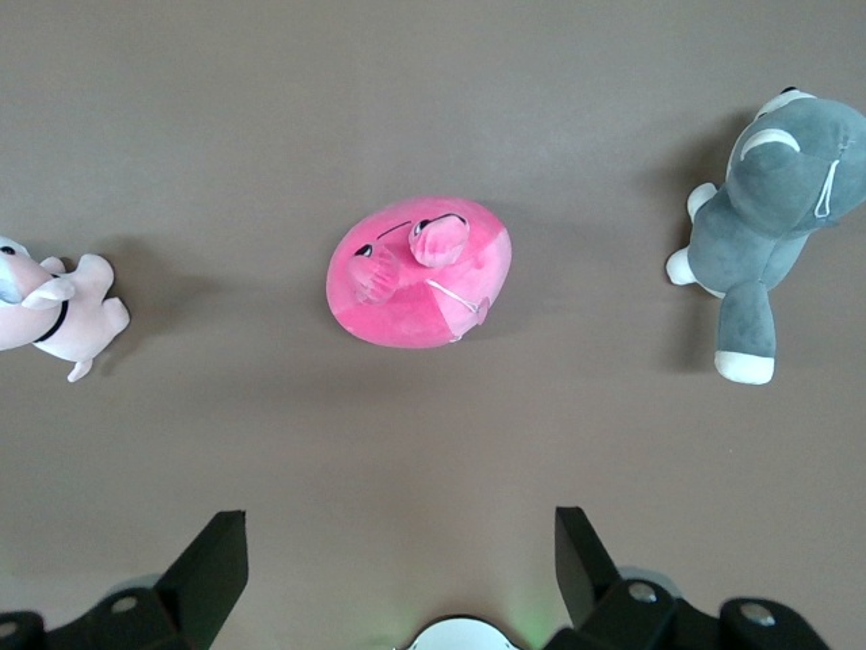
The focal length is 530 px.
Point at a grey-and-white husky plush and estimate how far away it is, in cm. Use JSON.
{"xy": [765, 218], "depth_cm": 46.6}
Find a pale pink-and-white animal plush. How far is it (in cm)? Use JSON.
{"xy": [61, 312], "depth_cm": 54.4}
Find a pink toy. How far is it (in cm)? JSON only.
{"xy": [421, 278], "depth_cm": 45.5}
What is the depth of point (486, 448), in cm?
65.6
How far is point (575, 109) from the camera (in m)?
0.56
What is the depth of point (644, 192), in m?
0.58
